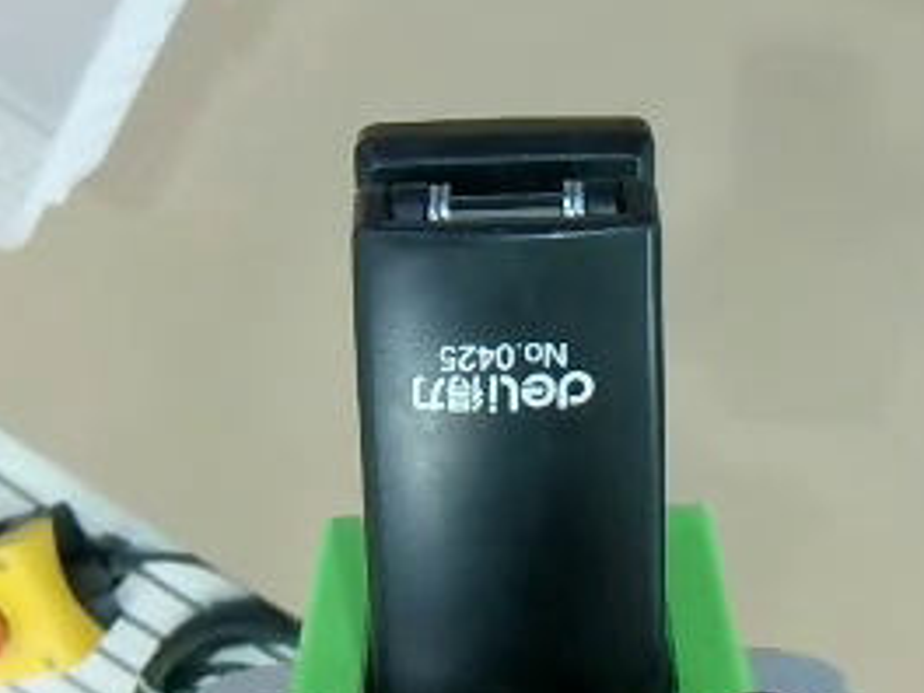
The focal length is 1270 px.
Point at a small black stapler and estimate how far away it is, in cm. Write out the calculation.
Pixel: (512, 530)
Opposite edges: (369, 563), (666, 563)
Size in the image = 666 - 369 = 297 px
Actual size ≈ 2.6 cm
Depth = focal length × actual size / size in the image = 1270 × 2.6 / 297 = 11.1 cm
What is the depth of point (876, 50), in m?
0.401
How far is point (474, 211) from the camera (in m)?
0.110
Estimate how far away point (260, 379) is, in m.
0.453
